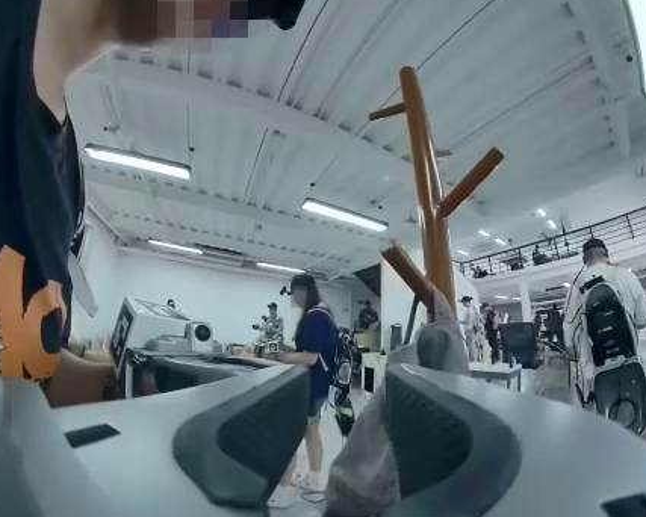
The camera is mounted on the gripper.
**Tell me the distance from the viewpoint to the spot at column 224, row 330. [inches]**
192.7

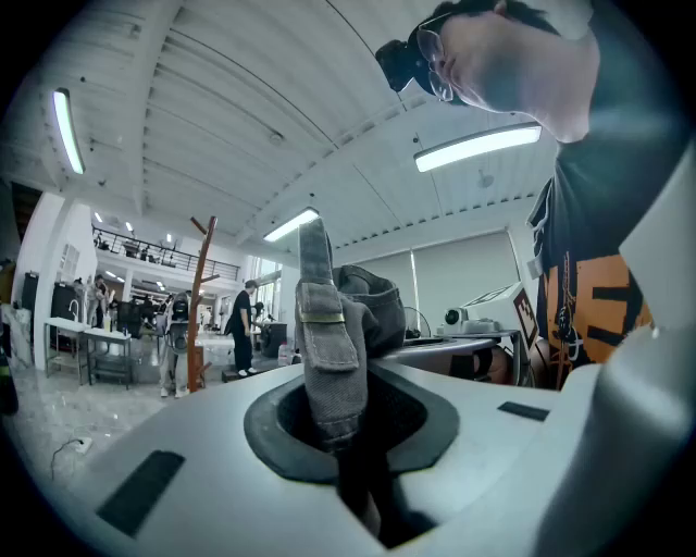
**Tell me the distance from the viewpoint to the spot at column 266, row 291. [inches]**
211.4

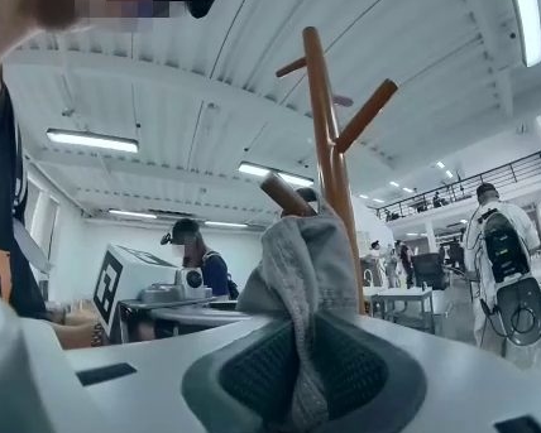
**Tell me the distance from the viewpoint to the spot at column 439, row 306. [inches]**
86.5

